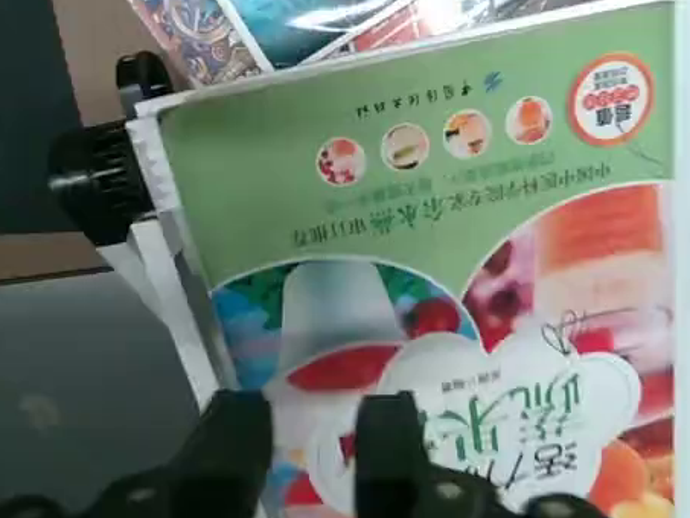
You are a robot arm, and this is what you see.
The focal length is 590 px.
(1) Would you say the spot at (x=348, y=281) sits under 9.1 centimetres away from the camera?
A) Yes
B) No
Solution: B) No
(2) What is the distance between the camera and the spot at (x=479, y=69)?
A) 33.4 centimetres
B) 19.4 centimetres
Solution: B) 19.4 centimetres
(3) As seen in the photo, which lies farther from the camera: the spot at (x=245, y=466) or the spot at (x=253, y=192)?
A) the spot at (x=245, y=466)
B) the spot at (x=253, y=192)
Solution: B) the spot at (x=253, y=192)
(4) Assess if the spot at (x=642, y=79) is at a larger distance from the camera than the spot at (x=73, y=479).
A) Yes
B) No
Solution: B) No
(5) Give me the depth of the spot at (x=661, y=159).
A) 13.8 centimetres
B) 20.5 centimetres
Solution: B) 20.5 centimetres
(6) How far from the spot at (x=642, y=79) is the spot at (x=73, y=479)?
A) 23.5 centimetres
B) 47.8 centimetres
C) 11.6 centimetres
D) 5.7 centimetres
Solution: B) 47.8 centimetres
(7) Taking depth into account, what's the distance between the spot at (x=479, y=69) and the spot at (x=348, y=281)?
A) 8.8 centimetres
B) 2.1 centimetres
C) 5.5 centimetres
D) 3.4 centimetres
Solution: A) 8.8 centimetres
